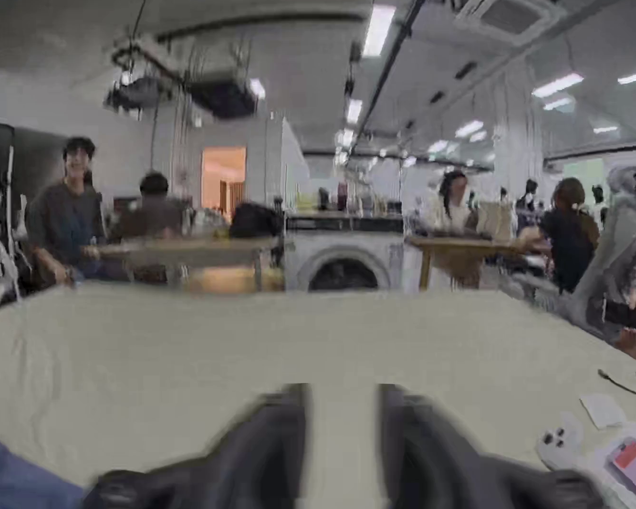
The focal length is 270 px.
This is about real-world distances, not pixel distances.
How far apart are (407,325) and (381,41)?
13.589ft

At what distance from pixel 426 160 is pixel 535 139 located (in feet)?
11.738

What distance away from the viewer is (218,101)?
187.65 inches

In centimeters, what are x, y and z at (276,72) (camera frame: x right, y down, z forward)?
(-122.4, -491.4, 628.2)

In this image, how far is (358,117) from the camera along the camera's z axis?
7.263 meters

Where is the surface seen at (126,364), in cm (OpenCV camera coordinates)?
(-38.7, 21.0, 42.7)

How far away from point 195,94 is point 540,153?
24.875 ft

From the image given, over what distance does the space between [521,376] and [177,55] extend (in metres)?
7.029

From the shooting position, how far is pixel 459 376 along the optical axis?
40.8 centimetres

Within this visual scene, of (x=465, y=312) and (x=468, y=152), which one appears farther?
(x=468, y=152)

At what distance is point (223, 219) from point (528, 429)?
53.91 inches

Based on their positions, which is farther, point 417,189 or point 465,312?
point 417,189

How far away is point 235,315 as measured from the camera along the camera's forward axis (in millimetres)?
740

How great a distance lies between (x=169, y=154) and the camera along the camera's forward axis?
5.226m

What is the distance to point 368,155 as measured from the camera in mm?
7821

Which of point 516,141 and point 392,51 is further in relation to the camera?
point 516,141

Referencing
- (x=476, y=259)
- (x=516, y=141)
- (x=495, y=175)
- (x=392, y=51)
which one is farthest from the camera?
(x=495, y=175)

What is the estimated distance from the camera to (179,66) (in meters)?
3.635

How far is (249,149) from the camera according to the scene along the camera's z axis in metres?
5.867

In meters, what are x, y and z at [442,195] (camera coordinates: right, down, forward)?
(0.987, -0.489, 1.999)

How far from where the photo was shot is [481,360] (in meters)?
0.453

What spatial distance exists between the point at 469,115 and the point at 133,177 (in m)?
8.540

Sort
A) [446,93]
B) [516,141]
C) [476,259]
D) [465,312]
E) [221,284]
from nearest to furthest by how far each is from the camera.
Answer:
[465,312], [221,284], [476,259], [516,141], [446,93]
